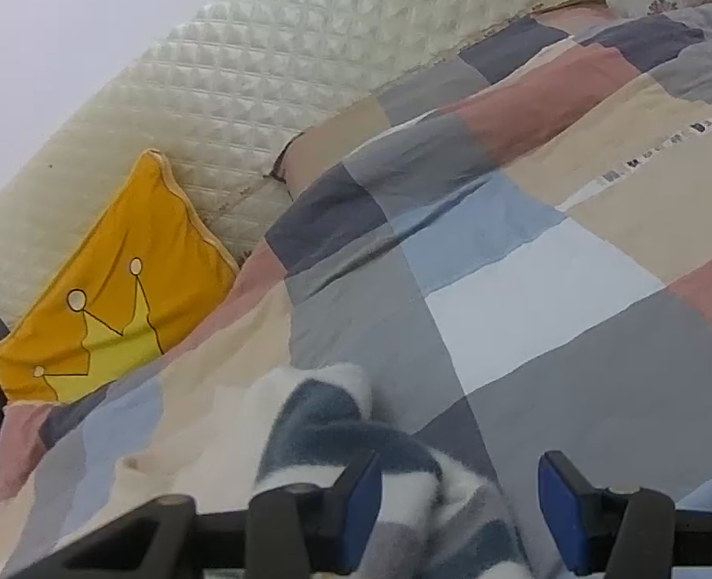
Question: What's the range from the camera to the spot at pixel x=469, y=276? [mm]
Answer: 554 millimetres, roughly.

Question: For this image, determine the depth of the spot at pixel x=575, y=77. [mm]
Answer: Close to 724 millimetres.

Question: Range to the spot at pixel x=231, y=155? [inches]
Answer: It's 44.1 inches away.

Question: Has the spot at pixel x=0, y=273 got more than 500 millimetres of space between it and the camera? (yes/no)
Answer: yes

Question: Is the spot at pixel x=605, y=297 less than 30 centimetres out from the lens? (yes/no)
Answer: no

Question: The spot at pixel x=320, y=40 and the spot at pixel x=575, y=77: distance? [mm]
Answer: Close to 528 millimetres.

